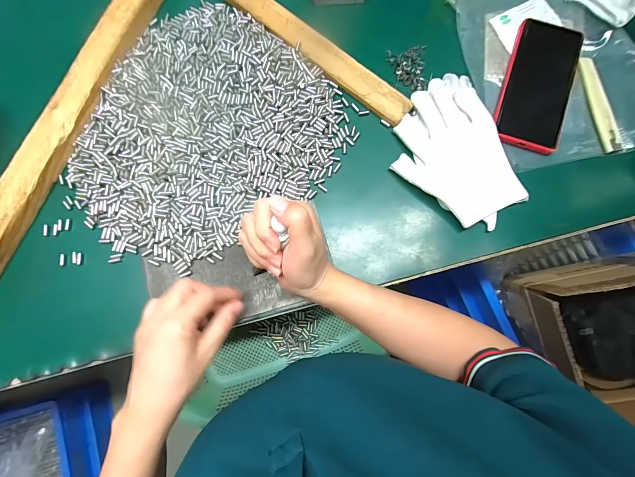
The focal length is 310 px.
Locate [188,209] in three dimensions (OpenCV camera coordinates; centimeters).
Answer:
(-15.0, -3.4, 35.4)

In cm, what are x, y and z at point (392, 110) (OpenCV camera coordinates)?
(8.9, -15.2, 36.3)

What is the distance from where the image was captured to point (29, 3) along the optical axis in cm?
44.6

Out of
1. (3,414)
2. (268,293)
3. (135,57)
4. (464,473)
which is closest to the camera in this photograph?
(464,473)

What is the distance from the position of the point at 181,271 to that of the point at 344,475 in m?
0.256

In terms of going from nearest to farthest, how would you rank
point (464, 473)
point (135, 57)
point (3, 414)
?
1. point (464, 473)
2. point (135, 57)
3. point (3, 414)

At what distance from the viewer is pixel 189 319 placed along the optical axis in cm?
26.3

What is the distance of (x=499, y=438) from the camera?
17.9 centimetres

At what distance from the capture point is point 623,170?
0.362 m

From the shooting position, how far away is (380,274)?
0.341 meters

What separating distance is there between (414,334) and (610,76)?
1.304ft

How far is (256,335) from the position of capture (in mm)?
465

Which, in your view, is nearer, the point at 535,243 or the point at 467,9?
the point at 535,243

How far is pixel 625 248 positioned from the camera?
57.5cm

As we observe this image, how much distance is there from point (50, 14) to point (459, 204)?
0.655m

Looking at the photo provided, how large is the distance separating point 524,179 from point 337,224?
22.6 cm

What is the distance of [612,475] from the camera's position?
14.9cm

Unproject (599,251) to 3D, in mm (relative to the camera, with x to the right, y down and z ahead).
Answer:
(538, 24, 587)

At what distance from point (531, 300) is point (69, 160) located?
67.4cm

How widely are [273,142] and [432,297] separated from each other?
0.614 meters

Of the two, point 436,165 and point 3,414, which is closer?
point 436,165

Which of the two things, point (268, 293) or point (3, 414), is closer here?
point (268, 293)

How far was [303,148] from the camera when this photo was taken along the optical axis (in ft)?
1.194
